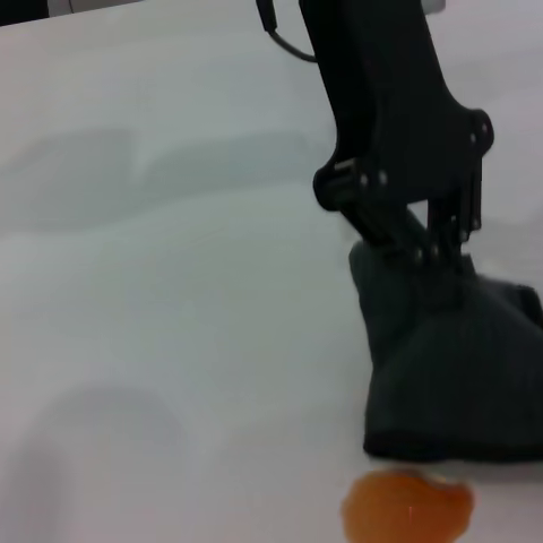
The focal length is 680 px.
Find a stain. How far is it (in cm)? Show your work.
Position in the image: (408, 510)
Opposite edges: (342, 506), (473, 506)
Size in pixels = 473 - 342 = 131 px
Physical size ~ 5.5 cm
Depth = focal length * physical size / size in pixels = 680 * 5.5 / 131 = 28.5 cm
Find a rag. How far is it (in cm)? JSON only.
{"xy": [466, 375], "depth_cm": 29.0}
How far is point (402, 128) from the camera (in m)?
0.28
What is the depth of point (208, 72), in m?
0.57
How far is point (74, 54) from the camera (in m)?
0.61
